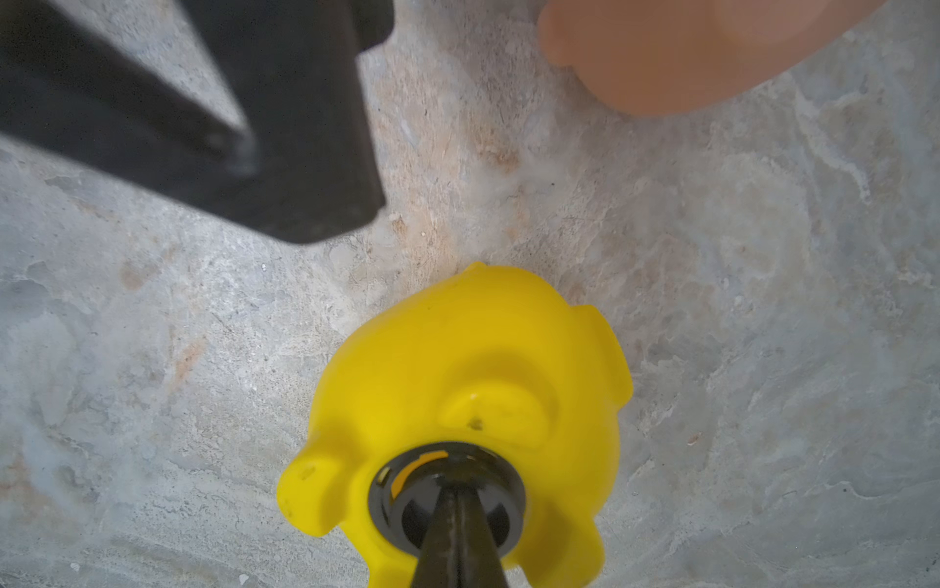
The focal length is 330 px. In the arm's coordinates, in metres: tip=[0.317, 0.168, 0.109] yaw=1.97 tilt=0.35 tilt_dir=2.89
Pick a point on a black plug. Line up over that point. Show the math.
Black plug: at (386, 502)
Where the gripper would land: (419, 371)
Gap right in the image ≈ -0.019 m
Gap up in the image ≈ 0.004 m
Image right, in the arm's axes = (cos(yaw), sin(yaw)) = (cos(1.97), sin(1.97)) = (-0.389, 0.921)
Image up, in the arm's axes = (-sin(yaw), cos(yaw)) = (-0.921, -0.389)
Move = gap right * image right + gap up * image up = -0.019 * (-0.389, 0.921) + 0.004 * (-0.921, -0.389) = (0.004, -0.019) m
Target = tip + move = (0.317, 0.168) + (0.004, -0.019) = (0.321, 0.149) m
Distance to move = sqrt(0.004^2 + (-0.019)^2) = 0.019 m
Lined up already (within 0.02 m)? 0.019 < 0.02, so yes
